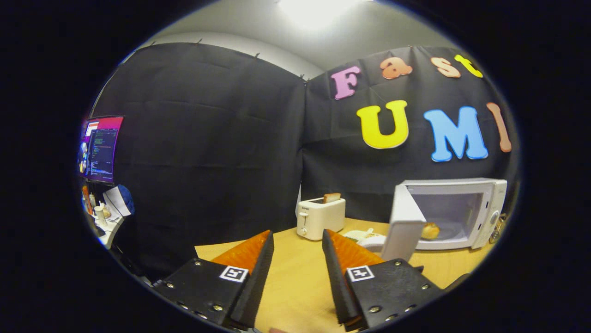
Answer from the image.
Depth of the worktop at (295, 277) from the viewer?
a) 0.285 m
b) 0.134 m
a) 0.285 m
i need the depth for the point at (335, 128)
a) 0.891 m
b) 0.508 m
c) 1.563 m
a) 0.891 m
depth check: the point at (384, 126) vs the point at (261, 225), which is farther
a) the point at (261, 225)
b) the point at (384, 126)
a) the point at (261, 225)
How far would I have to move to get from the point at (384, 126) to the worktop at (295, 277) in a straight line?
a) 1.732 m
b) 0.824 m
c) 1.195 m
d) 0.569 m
b) 0.824 m
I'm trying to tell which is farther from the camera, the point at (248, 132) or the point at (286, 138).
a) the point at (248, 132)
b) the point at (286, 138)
b) the point at (286, 138)
